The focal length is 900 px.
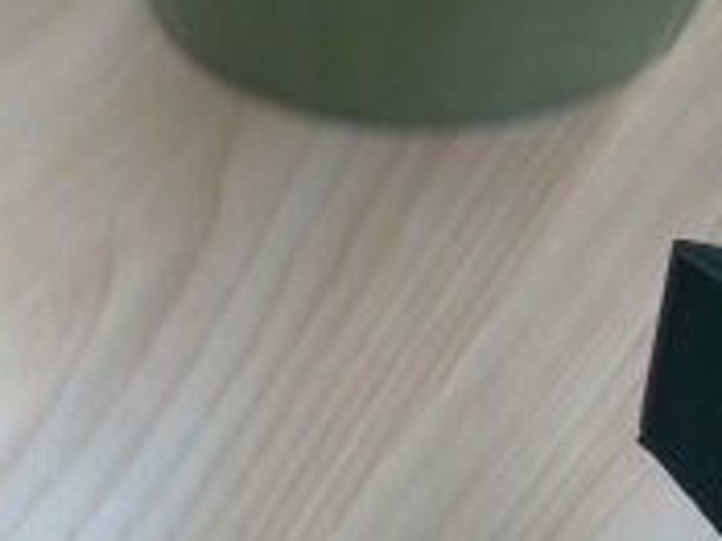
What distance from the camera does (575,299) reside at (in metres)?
0.197

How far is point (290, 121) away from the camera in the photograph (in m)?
0.226

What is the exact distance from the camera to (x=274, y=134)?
0.732ft

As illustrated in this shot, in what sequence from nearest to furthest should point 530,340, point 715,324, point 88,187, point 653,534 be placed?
point 715,324 → point 653,534 → point 530,340 → point 88,187

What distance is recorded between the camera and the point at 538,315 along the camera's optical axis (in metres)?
0.195

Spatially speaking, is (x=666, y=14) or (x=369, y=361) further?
(x=666, y=14)

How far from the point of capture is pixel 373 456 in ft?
0.575

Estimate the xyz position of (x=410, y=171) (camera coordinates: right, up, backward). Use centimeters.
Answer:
(1.1, 2.3, -21.7)

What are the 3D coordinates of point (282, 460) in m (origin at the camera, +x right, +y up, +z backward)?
(-0.016, -0.037, -0.174)

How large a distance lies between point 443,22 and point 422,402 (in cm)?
8.2

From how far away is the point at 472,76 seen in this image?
0.211 meters

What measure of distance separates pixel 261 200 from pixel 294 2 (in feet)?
0.149

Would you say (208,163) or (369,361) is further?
(208,163)

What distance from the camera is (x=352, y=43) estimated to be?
205 millimetres

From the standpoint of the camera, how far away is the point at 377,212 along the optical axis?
0.686 ft

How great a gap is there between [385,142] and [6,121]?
0.324 ft

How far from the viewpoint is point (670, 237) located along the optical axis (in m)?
0.207

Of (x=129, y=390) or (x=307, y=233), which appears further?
(x=307, y=233)

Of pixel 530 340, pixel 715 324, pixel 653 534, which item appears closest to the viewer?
pixel 715 324

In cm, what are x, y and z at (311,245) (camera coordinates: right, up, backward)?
(-1.2, 0.6, -20.4)

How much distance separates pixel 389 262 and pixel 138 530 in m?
0.079

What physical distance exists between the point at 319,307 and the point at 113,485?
0.187 ft

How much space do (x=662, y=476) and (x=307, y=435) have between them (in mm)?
67
